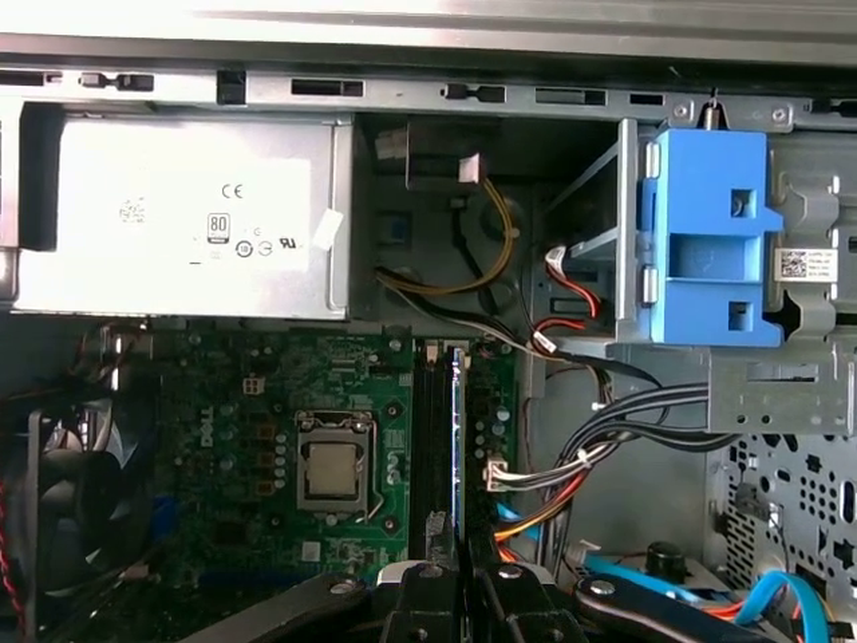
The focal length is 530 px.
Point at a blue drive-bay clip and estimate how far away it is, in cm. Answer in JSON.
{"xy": [710, 235], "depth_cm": 19.8}
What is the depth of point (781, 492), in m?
0.308
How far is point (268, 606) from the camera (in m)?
0.095
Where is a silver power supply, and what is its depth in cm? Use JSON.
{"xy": [176, 216], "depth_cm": 20.6}
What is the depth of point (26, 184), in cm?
19.8
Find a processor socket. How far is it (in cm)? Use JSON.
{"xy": [331, 469], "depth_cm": 34.3}
